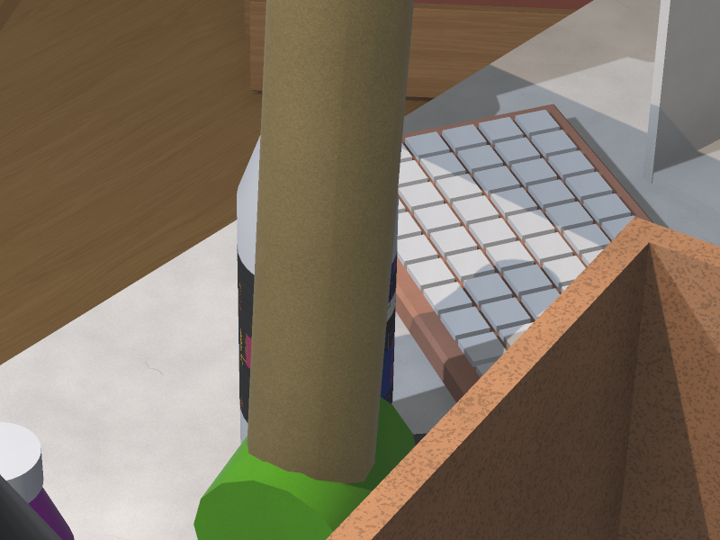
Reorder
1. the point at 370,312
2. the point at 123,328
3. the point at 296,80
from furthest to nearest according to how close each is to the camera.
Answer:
the point at 123,328 → the point at 370,312 → the point at 296,80

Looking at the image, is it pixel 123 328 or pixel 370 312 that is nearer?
pixel 370 312

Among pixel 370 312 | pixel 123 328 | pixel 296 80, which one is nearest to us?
pixel 296 80

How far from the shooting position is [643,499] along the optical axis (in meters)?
0.811

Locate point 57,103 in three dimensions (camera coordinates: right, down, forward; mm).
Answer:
(-298, -164, 2438)

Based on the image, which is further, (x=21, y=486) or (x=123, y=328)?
(x=123, y=328)

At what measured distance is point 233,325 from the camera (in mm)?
1080

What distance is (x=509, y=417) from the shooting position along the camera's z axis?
27.65 inches

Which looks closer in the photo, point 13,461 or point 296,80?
point 296,80

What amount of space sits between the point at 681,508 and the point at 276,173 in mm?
178

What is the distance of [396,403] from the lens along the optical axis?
1038 mm

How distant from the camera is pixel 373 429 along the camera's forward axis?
2.665 ft

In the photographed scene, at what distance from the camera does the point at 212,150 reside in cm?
237.3

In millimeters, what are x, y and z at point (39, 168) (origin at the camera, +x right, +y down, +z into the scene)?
(-303, -96, 2344)

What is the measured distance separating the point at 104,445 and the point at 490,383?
0.347 meters

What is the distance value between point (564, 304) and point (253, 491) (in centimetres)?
13.7

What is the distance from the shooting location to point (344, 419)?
79.5 cm

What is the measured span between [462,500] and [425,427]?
33.4 centimetres

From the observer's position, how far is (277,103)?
0.728 metres

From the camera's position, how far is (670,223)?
3.766 feet

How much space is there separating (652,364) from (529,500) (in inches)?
2.73

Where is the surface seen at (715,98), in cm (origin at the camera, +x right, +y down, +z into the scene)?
(16.8, -8.1, 117.7)

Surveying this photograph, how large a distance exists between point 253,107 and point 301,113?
1.719 metres
